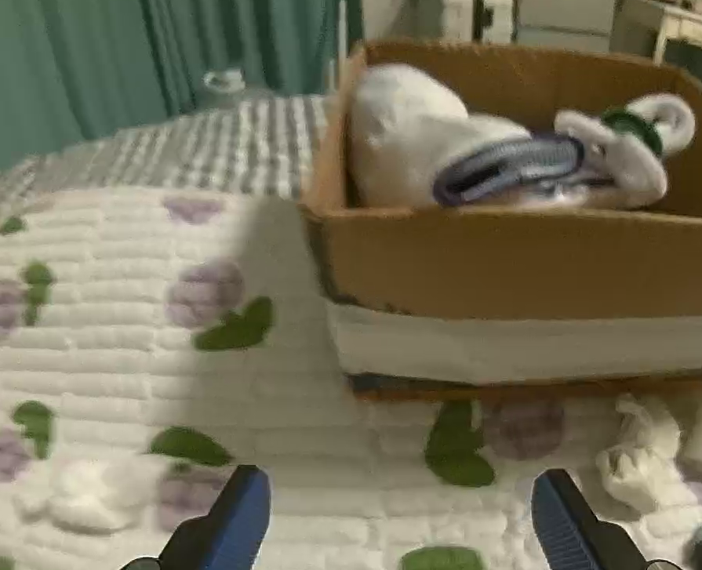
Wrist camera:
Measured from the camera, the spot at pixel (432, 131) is 175 millimeters away.
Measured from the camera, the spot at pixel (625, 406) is 196 millimeters away.
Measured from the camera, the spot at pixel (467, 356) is 179 millimeters away.
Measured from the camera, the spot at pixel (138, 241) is 290 millimeters away.
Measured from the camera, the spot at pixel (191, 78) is 1894 millimeters away.
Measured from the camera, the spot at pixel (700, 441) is 180 millimeters away.
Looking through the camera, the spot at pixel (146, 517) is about 203 millimeters away.
